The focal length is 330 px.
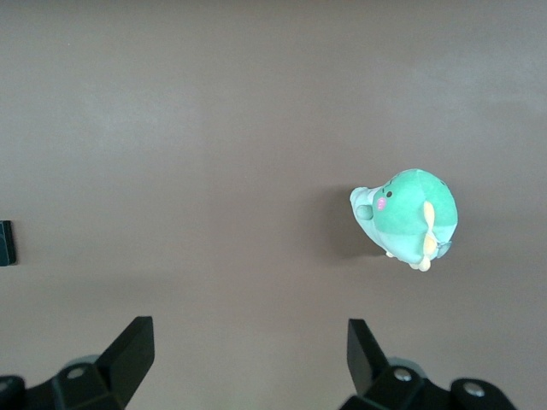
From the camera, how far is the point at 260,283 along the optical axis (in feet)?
2.00

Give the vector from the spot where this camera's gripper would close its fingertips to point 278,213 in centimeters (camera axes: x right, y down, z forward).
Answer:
(1.5, -4.6, 42.4)

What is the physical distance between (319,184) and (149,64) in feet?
1.16

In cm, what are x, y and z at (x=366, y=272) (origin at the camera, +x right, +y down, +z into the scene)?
(16.4, 12.1, 60.0)

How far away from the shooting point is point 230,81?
21.90 inches

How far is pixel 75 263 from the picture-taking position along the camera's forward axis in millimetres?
614

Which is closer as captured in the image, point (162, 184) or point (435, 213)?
point (435, 213)

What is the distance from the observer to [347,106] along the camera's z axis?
55.7 cm

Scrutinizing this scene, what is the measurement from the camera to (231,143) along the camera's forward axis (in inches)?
22.52

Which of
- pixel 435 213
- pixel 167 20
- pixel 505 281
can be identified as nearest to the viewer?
pixel 435 213

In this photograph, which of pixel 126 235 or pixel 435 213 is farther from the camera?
pixel 126 235

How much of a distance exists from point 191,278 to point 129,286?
0.12 metres

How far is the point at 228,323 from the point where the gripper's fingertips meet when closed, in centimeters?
49.3

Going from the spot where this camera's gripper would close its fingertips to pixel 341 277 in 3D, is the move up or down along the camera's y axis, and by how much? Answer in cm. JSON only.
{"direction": "down", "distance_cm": 6.9}

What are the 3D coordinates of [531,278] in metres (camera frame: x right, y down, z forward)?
(0.462, 0.130, 0.593)

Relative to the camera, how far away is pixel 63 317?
24.83 inches

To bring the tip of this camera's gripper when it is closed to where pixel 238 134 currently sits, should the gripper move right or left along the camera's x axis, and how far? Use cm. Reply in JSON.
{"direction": "left", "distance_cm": 5.2}

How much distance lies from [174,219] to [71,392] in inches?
20.22

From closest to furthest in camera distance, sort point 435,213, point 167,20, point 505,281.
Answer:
point 435,213 < point 167,20 < point 505,281

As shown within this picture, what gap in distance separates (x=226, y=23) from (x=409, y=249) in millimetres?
455

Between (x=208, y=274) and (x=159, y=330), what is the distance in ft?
0.50

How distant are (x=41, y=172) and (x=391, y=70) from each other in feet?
2.09

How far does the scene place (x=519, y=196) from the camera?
0.57 m

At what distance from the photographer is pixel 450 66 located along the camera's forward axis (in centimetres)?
54.2

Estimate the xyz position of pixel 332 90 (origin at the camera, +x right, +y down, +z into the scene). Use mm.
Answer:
(95, -194, 554)

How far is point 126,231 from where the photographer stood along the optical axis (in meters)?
0.60

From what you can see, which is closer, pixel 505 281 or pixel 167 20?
pixel 167 20
